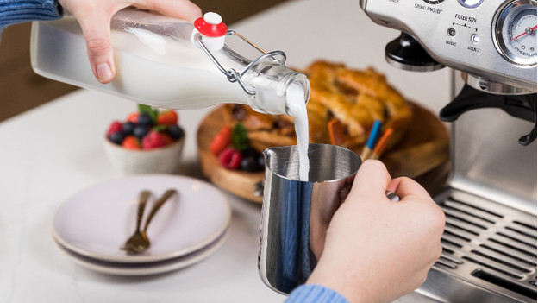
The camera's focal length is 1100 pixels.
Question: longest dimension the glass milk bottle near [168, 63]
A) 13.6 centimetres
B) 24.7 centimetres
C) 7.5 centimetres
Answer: B)

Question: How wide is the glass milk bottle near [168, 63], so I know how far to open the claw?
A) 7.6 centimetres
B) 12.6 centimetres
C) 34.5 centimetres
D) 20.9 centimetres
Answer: A)

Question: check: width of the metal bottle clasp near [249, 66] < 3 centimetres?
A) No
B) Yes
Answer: A)

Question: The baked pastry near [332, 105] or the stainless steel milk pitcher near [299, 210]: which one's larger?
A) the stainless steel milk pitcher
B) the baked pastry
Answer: B)

